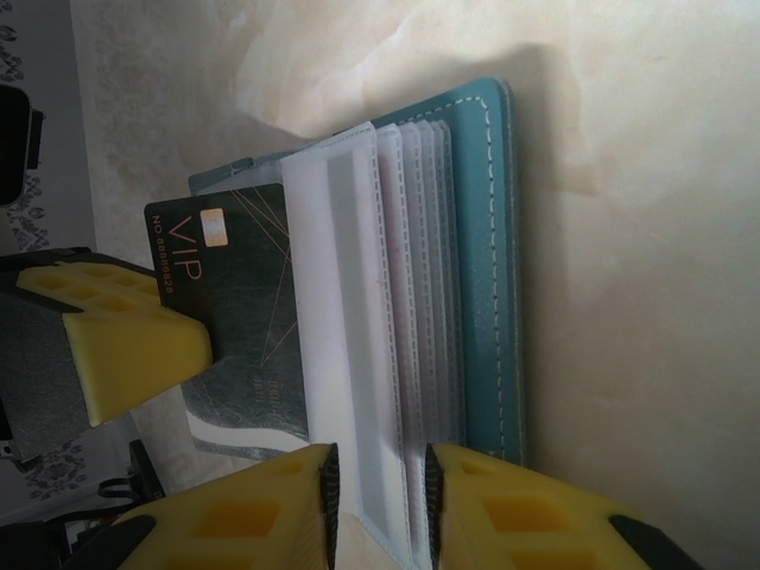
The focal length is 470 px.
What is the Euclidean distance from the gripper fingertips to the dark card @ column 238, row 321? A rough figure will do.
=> I'd put it at 3 inches.
